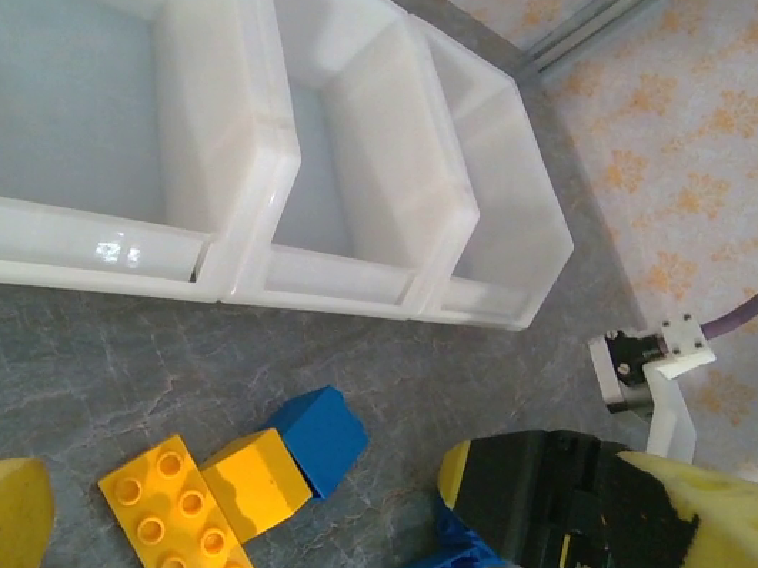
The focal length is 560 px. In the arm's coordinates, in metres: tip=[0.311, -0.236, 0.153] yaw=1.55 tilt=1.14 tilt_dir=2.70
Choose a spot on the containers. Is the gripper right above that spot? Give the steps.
Containers: at (251, 176)
Where the gripper would land: (48, 544)
Error right in the image ≈ 0.023 m
Error up in the image ≈ 0.124 m
Image right, in the arm's axes = (cos(yaw), sin(yaw)) = (cos(1.55), sin(1.55)) = (0.021, 1.000)
Image up, in the arm's axes = (-sin(yaw), cos(yaw)) = (-1.000, 0.021)
Move = error right · image right + error up · image up = 0.023 · (0.021, 1.000) + 0.124 · (-1.000, 0.021) = (-0.124, 0.026) m
Goal = tip + move = (0.311, -0.236) + (-0.124, 0.026) = (0.187, -0.210) m
Distance to move = √((-0.124)² + 0.026²) = 0.127 m
Lined up (within 0.02 m)? 0.127 ≥ 0.02, so no
